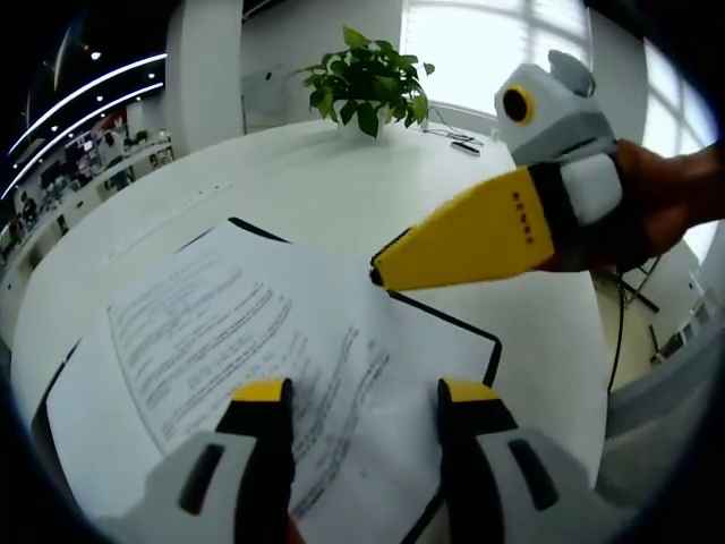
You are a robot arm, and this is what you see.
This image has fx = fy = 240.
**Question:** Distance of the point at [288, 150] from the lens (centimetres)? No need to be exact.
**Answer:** 54

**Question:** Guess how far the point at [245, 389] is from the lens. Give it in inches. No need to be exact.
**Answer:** 3

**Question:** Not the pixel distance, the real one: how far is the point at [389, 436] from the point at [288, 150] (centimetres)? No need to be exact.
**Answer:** 63

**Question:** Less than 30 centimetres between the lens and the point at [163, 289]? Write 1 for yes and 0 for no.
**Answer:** 1

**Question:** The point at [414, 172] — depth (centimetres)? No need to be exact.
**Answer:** 42

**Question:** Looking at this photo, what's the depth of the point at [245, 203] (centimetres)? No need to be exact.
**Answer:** 30

